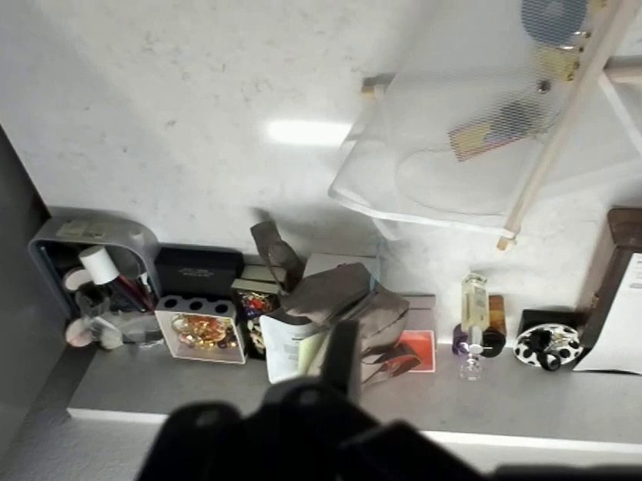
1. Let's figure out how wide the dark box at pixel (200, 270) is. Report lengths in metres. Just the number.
0.067
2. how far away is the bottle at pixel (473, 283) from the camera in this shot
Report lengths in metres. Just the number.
0.758
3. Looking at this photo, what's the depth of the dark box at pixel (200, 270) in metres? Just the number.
0.751
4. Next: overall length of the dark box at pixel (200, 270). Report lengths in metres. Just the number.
0.112
